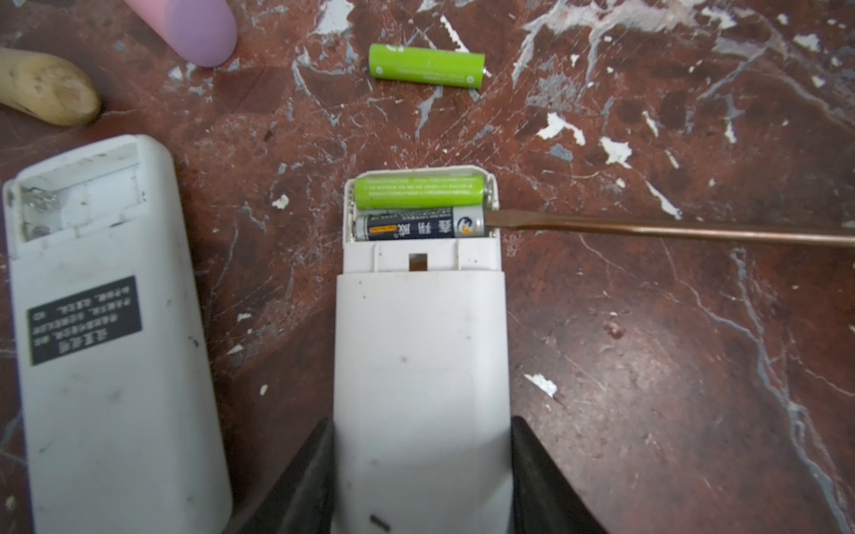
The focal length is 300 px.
From end to end, how long is the lime-green battery at (408, 63)?
(A) 4 cm (B) 2 cm
A
What's the range from the camera to the lime-green battery at (408, 63)?
(A) 23 cm (B) 11 cm (C) 50 cm
B
